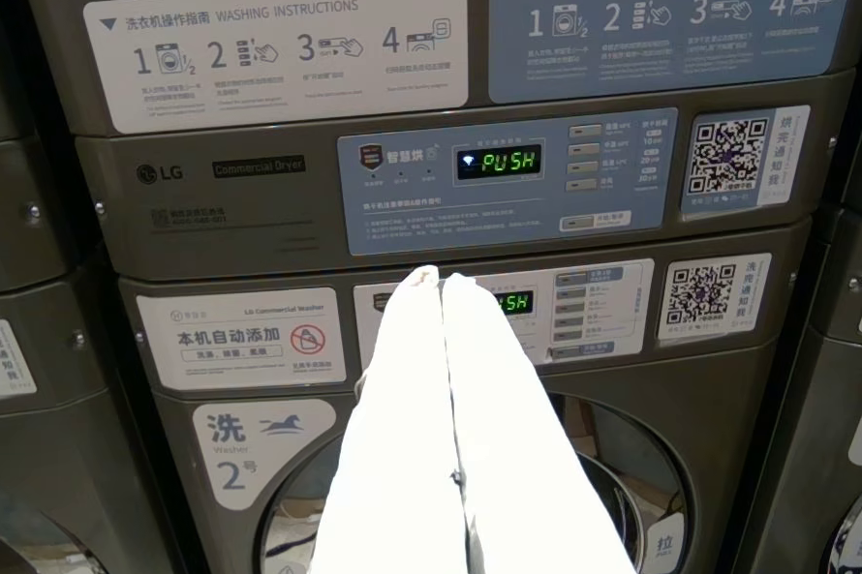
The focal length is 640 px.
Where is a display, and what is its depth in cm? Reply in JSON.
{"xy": [495, 161], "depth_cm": 52.1}
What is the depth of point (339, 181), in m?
0.52
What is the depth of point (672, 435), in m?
0.69
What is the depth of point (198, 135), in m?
0.50
